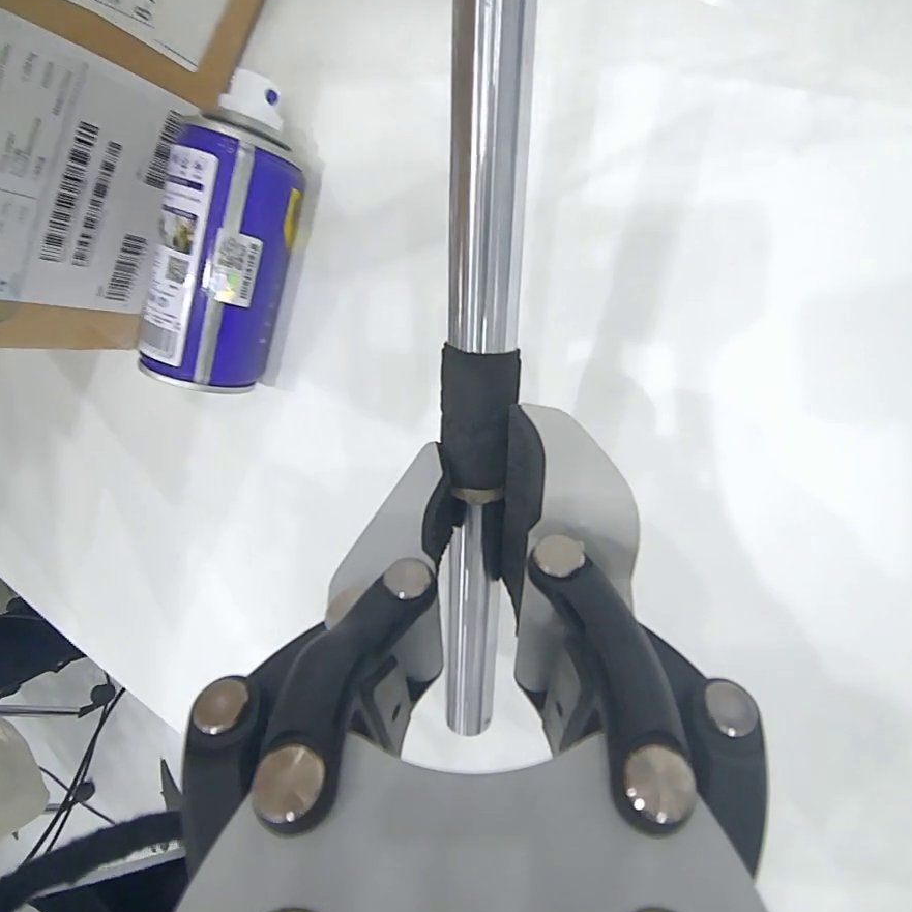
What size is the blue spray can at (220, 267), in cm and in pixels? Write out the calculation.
Physical size ≈ 12.8 cm
Edge pixels: (200, 390), (254, 72)
Size in pixels = √((254 − 200)² + (390 − 72)²) = 323 px
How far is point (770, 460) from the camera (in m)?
0.151
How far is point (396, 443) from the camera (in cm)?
20.4
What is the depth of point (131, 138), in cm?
17.3
